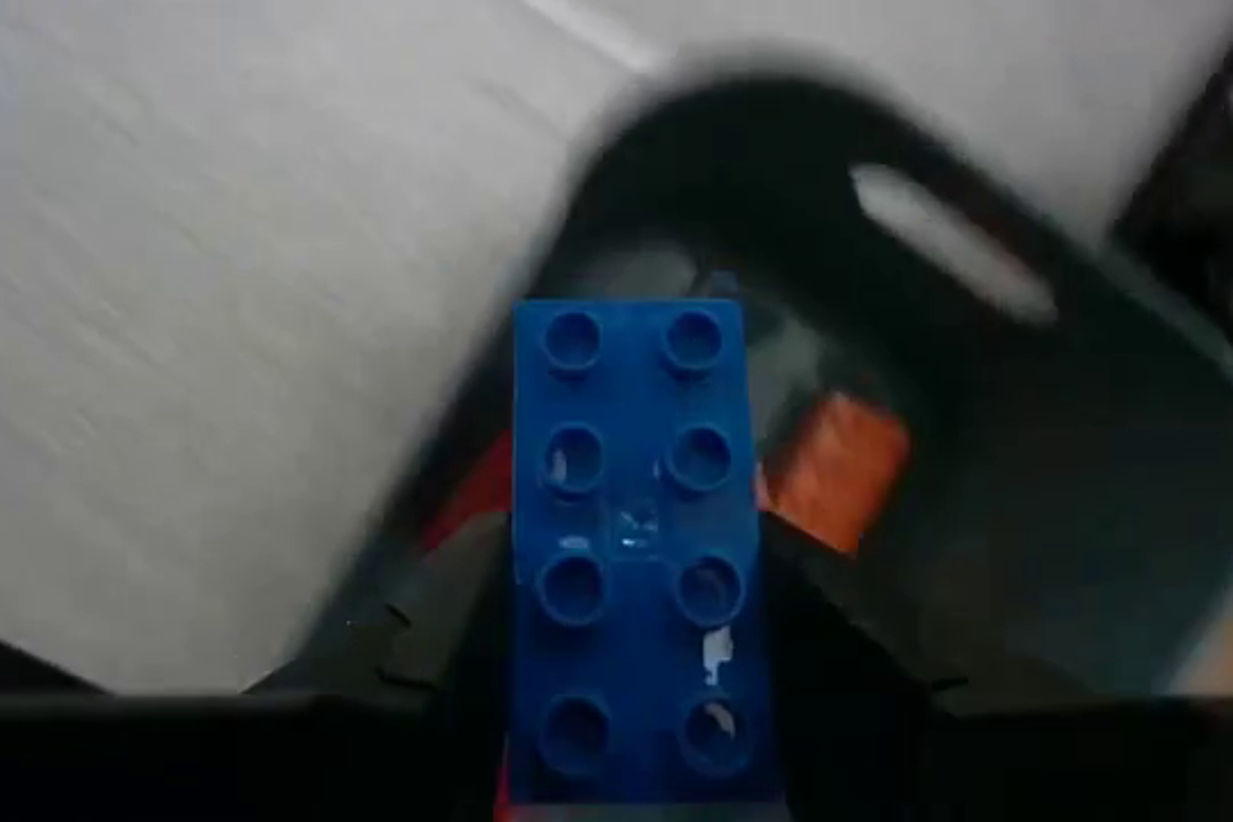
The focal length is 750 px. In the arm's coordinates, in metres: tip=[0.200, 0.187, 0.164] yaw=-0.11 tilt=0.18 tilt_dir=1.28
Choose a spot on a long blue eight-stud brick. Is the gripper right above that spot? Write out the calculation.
Long blue eight-stud brick: pixel (631, 549)
Spot straight below the gripper: (637, 541)
Gap right in the picture ≈ -0.002 m
Gap up in the picture ≈ 0.004 m
Picture right, in the arm's axes = (cos(yaw), sin(yaw)) = (cos(-0.11), sin(-0.11)) = (0.994, -0.110)
Picture up, in the arm's axes = (-sin(yaw), cos(yaw)) = (0.110, 0.994)
Move = gap right · picture right + gap up · picture up = -0.002 · (0.994, -0.110) + 0.004 · (0.110, 0.994) = (-0.002, 0.004) m
Target = tip + move = (0.200, 0.187) + (-0.002, 0.004) = (0.198, 0.191) m
Length of the move = √((-0.002)² + 0.004²) = 0.004 m
Lined up (within 0.02 m)? 0.004 < 0.02, so yes
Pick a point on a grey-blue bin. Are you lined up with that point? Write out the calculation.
Grey-blue bin: pixel (1115, 455)
Spot straight below the gripper: (637, 541)
Gap right in the picture ≈ 0.151 m
Gap up in the picture ≈ -0.011 m (measured in the arm's xy plane; from this camera angle, the point appears above the landing spot)
Picture right, in the arm's axes = (cos(yaw), sin(yaw)) = (cos(-0.11), sin(-0.11)) = (0.994, -0.110)
Picture up, in the arm's axes = (-sin(yaw), cos(yaw)) = (0.110, 0.994)
Move = gap right · picture right + gap up · picture up = 0.151 · (0.994, -0.110) + (-0.011) · (0.110, 0.994) = (0.149, -0.028) m
Target = tip + move = (0.200, 0.187) + (0.149, -0.028) = (0.349, 0.159) m
Length of the move = √(0.149² + (-0.028)²) = 0.152 m
Lined up (within 0.02 m)? 0.152 ≥ 0.02, so no
